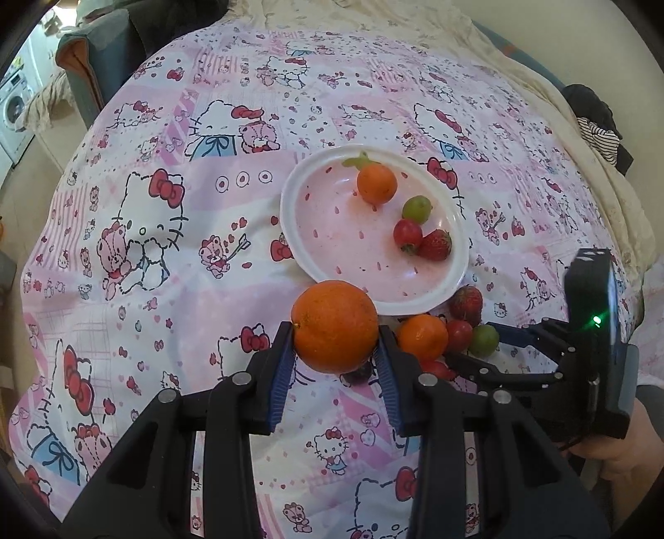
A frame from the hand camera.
How far is it from pixel 438,214 over to pixel 283,68 in inches?

14.5in

Tell me which of pixel 327,370 and pixel 135,169 is more distant from the lens.

Pixel 135,169

I need to know which of pixel 278,318 and pixel 283,68 is farther from the camera.

Pixel 283,68

How far off is pixel 438,214 from whoever took this picture in inches?

11.0in

Camera-to-pixel 212,145 range in inches?

9.1in

Looking at this photo, what's the depth of pixel 166,183 in inches?

7.9in

